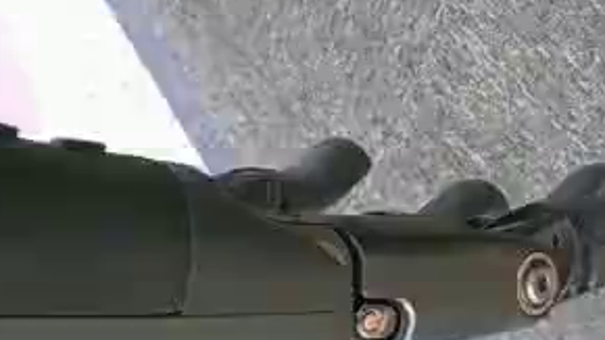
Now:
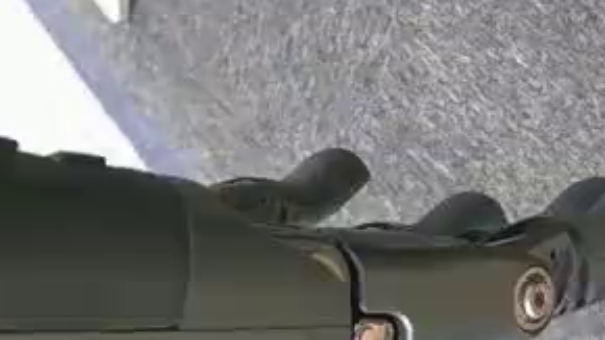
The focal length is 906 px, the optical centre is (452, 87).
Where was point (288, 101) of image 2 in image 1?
[328, 74]
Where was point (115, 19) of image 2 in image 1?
out of view
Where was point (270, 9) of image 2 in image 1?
out of view
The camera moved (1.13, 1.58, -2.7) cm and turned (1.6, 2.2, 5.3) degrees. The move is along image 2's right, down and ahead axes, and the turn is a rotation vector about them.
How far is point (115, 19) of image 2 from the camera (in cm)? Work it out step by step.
In image 1: out of view, so can't triangulate
Depth by eye ≈ 141.4 cm
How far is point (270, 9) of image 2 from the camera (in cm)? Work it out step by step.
In image 1: out of view, so can't triangulate
Depth by eye ≈ 112.7 cm
